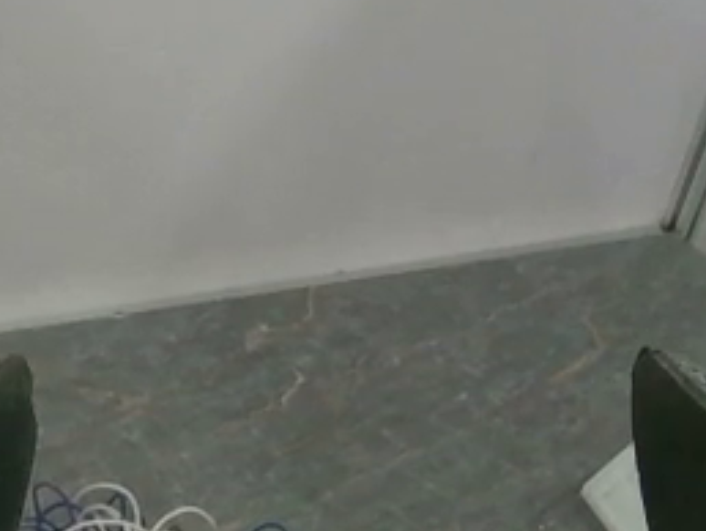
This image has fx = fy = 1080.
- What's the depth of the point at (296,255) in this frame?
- 35.9 in.
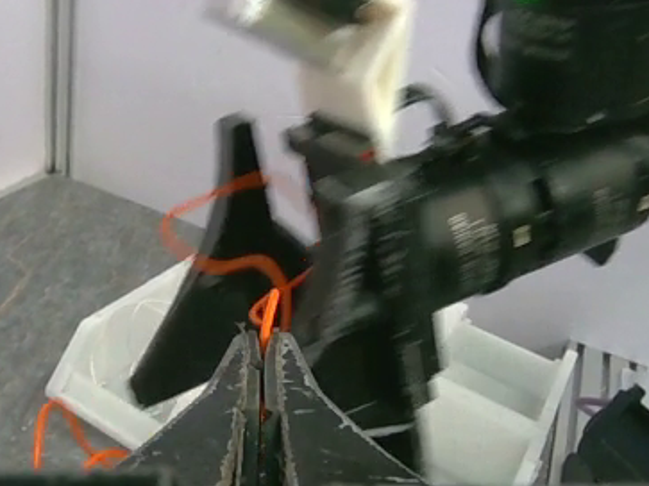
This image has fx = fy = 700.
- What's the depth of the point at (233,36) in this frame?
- 33.1 in.
